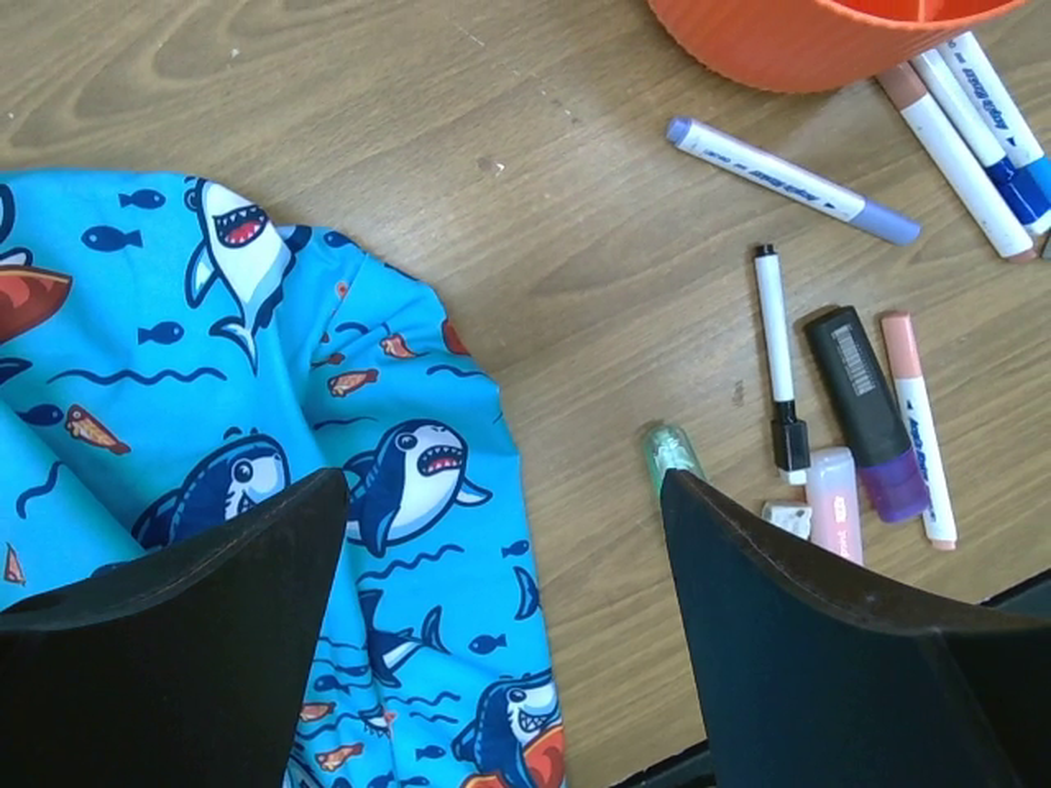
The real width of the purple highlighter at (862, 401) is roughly 2.6 cm.
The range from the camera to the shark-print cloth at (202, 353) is 24.3 cm.
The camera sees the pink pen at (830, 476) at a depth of 30.1 cm.
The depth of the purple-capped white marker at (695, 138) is 26.8 cm.
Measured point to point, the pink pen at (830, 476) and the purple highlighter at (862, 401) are 3.8 cm apart.
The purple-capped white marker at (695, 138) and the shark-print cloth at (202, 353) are 21.6 cm apart.
